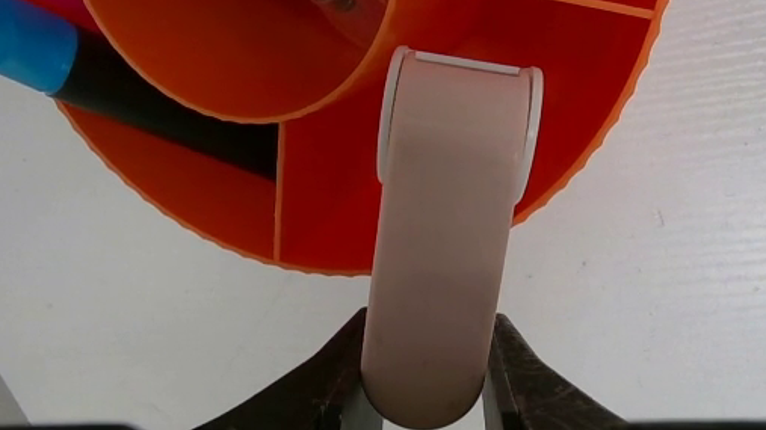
Someone faces the lens and wants the pale pink correction tape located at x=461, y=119. Starting from the blue cap located at x=24, y=44, which way should they reach, their left or right? Left
To slide the blue cap located at x=24, y=44 to the horizontal centre of the photo, which way should it move, left or right? Right
